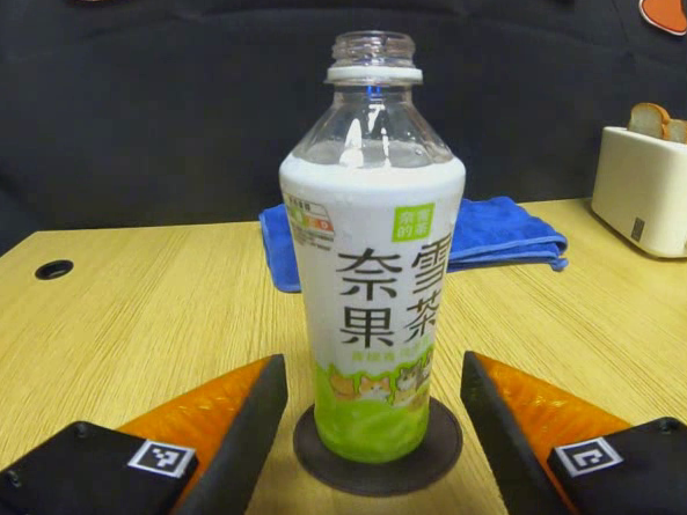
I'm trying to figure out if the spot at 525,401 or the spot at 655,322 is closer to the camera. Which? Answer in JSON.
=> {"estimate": "spot at 525,401"}
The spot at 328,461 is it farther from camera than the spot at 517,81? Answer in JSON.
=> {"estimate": false}
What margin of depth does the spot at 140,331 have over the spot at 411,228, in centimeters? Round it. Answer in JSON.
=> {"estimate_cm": 18}
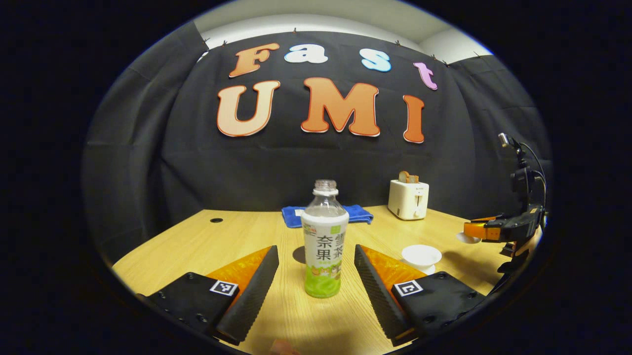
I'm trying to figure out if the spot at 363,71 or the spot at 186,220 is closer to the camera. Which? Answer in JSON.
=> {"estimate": "spot at 186,220"}
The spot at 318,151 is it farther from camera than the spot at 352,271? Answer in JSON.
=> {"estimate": true}
